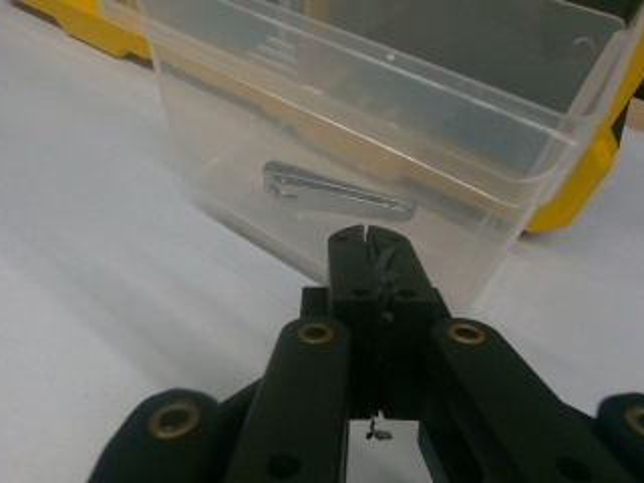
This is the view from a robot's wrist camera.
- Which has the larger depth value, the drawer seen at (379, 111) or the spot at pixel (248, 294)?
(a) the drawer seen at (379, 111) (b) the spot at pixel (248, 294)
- b
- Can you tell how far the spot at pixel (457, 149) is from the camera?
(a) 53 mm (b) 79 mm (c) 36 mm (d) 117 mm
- b
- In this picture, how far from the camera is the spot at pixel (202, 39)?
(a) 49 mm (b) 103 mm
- b
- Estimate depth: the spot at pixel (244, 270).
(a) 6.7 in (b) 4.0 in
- a
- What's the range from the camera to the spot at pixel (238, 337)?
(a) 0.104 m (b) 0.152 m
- b
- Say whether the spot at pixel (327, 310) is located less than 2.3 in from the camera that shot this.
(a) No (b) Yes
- a
